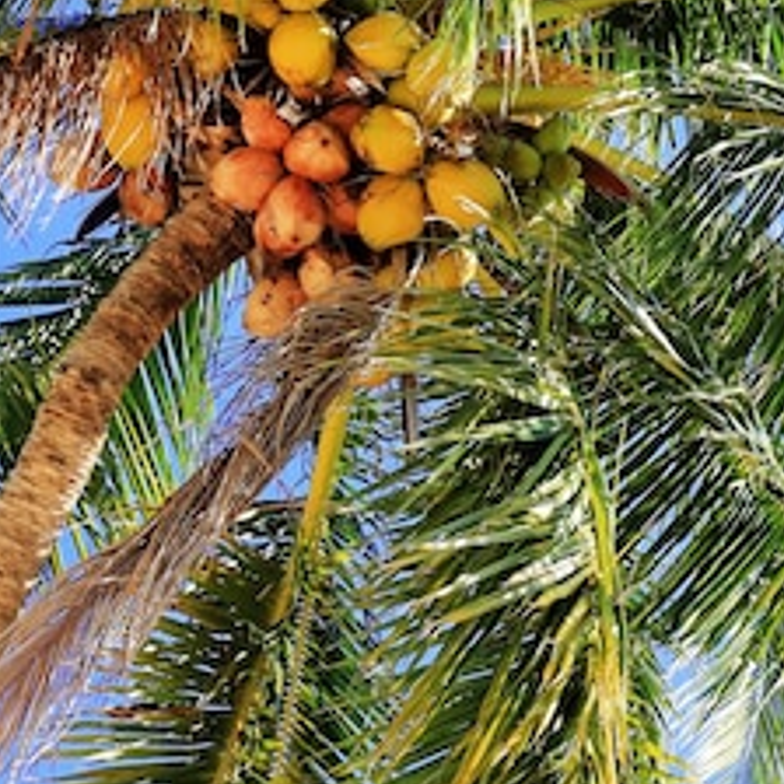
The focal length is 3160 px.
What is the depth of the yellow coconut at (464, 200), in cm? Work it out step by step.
Edge pixels: (425, 197), (505, 197)
Physical size ~ 18.0 cm
Apparent size = 505 - 425 = 80 px
Depth = focal length * physical size / apparent size = 3160 * 18.0 / 80 = 711.0 cm
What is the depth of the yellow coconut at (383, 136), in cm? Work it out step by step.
Edge pixels: (350, 140), (424, 140)
Physical size ~ 16.6 cm
Apparent size = 424 - 350 = 74 px
Depth = focal length * physical size / apparent size = 3160 * 16.6 / 74 = 708.9 cm
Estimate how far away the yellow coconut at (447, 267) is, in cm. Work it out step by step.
Edge pixels: (416, 271), (479, 271)
Physical size ~ 14.3 cm
Apparent size = 479 - 416 = 63 px
Depth = focal length * physical size / apparent size = 3160 * 14.3 / 63 = 717.3 cm
